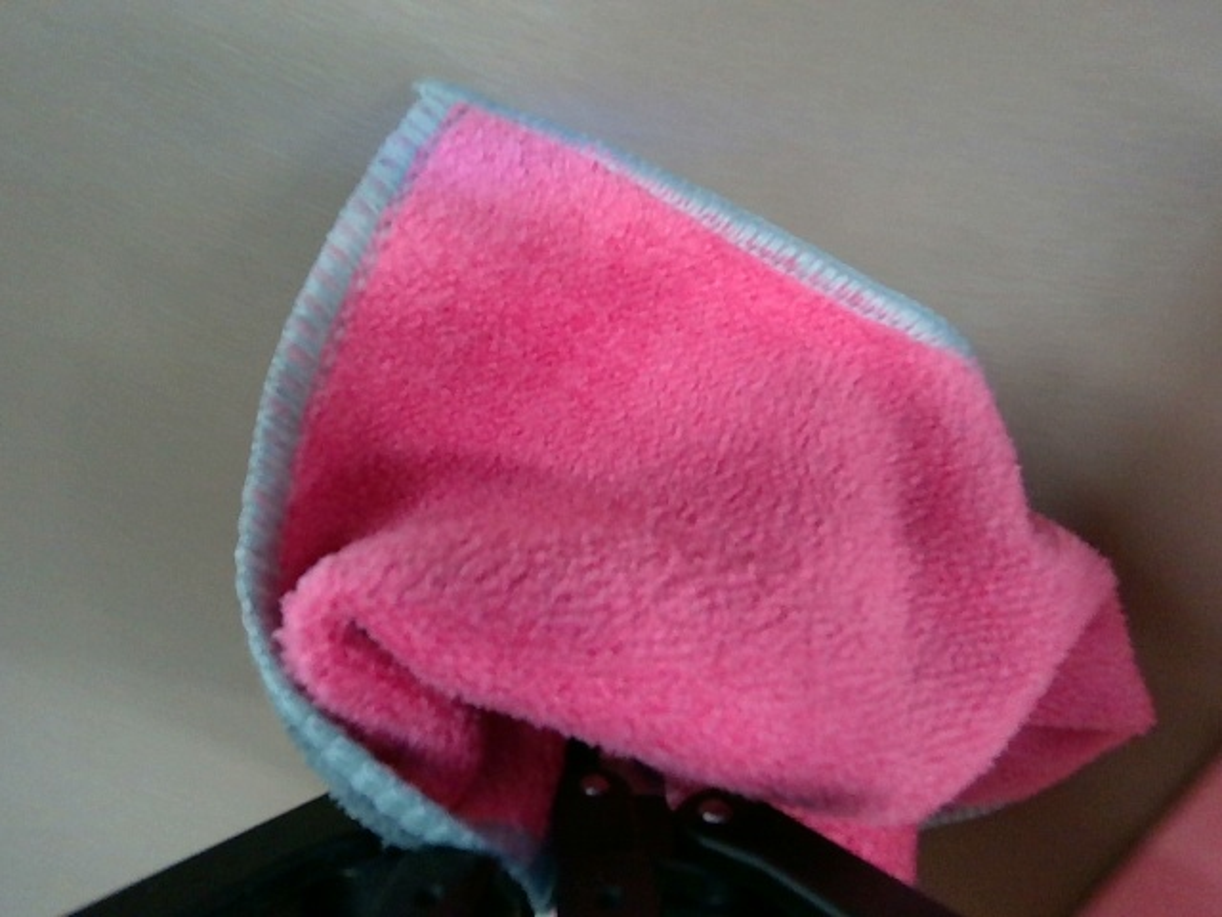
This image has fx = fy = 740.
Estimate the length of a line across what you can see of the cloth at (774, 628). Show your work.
Real span: about 16.1 cm
Endpoints: (268, 379), (1067, 773)
Apparent span = sqrt((1067 - 268)^2 + (773 - 379)^2) = 891 px
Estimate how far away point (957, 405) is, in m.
0.127
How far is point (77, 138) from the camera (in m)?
0.128
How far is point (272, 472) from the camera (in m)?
0.125
